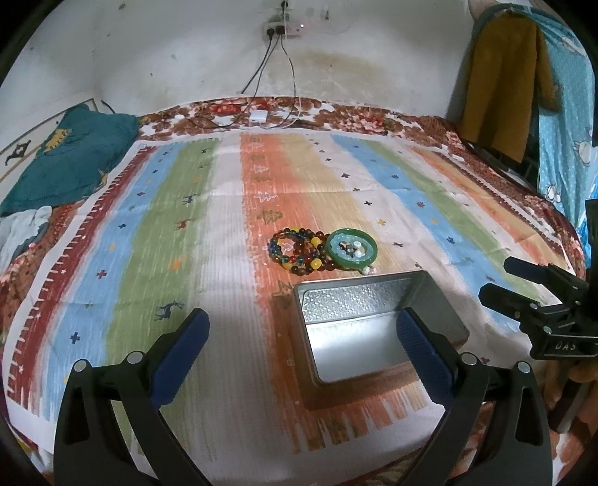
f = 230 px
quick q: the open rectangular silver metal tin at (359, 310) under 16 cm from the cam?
nope
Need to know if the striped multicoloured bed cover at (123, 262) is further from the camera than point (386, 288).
yep
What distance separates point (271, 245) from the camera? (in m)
0.307 m
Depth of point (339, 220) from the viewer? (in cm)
37.5 cm
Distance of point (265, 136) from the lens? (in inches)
26.5 in
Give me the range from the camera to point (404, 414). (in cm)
15.5 cm
